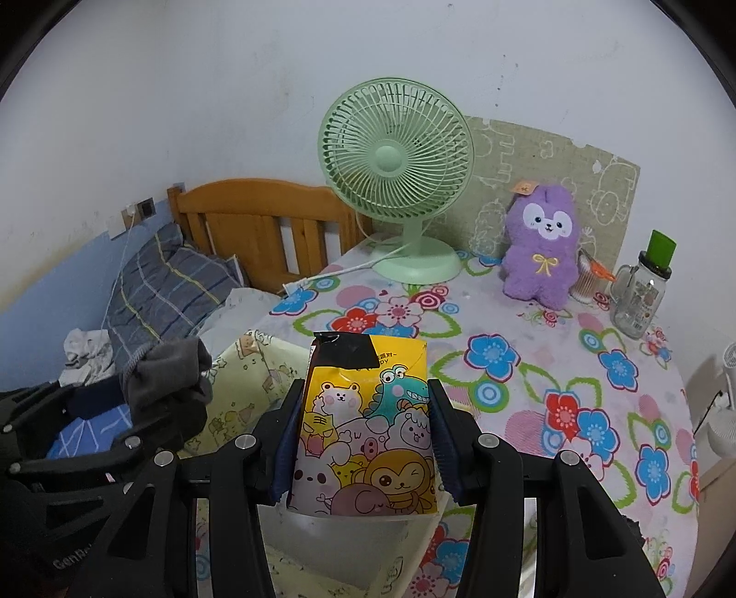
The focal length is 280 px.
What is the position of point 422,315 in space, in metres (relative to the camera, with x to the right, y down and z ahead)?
(0.081, 0.000, 0.406)

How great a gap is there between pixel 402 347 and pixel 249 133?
836 mm

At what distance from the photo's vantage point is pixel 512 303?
42.3cm

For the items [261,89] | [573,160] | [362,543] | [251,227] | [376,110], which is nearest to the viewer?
[362,543]

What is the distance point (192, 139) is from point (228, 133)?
254 mm

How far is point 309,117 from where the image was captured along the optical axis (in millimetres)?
548

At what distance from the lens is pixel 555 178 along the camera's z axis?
1.300 ft

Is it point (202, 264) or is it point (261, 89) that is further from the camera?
point (202, 264)

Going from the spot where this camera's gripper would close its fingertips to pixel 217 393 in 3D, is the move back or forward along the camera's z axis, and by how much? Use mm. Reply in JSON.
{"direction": "forward", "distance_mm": 78}

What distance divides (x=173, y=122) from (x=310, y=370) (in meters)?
1.284

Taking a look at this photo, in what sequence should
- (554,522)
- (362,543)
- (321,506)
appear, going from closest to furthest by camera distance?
(554,522)
(321,506)
(362,543)

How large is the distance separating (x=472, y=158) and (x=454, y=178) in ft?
0.126

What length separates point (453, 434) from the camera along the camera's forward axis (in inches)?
3.13

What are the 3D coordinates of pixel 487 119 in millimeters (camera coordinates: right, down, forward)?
(227, -363, 399)

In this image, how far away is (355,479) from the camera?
8.2cm

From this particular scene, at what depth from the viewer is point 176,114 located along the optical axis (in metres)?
0.716

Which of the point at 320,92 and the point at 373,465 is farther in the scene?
the point at 320,92

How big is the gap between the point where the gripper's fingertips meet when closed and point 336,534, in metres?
0.150

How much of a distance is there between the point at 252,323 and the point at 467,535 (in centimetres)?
49.4

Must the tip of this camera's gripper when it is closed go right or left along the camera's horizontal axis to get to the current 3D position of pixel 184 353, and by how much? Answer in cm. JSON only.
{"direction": "left", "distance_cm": 9.0}

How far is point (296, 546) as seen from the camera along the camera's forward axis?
167 millimetres

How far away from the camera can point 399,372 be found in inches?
4.16

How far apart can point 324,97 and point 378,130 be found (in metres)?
0.349

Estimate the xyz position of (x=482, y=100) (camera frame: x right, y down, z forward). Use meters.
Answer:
(0.215, -0.397, 0.378)

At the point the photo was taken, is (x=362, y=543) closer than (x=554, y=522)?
No

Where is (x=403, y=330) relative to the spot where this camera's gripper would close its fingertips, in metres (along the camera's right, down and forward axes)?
(0.049, -0.016, 0.254)

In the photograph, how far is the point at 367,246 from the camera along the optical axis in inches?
23.45
